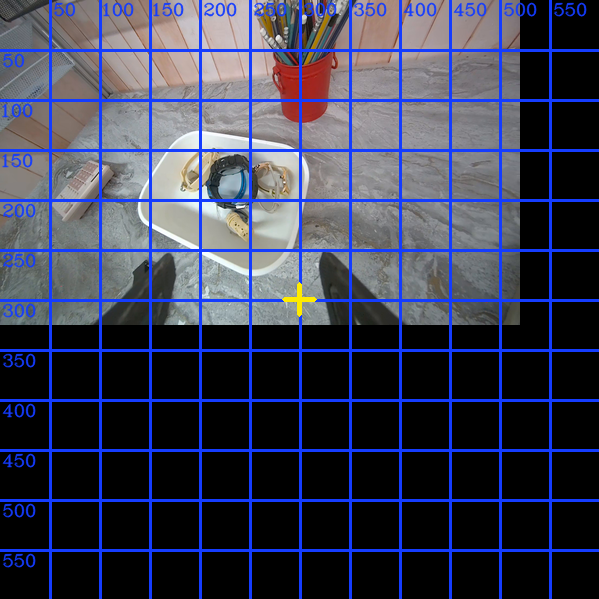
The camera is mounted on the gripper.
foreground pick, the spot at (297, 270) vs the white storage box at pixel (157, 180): The spot at (297, 270)
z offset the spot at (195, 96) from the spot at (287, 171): 23.5 cm
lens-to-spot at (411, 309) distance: 19.6 cm
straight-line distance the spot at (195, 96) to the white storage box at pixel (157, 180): 29.2 cm
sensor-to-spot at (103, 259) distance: 33.4 cm
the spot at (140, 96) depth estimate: 62.3 cm
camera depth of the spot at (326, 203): 27.5 cm
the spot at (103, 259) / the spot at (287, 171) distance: 36.6 cm
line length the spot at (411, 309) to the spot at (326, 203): 13.3 cm
